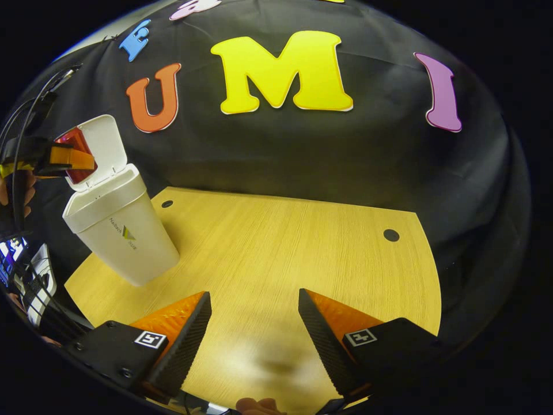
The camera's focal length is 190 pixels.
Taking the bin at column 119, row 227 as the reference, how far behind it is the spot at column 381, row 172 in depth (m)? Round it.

~0.22 m

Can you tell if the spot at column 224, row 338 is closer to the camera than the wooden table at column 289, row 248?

yes

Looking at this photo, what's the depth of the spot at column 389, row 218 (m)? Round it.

~0.56 m

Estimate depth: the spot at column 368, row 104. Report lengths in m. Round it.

~0.35 m

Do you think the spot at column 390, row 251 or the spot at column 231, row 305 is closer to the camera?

the spot at column 231, row 305

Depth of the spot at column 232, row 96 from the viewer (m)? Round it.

~0.41 m

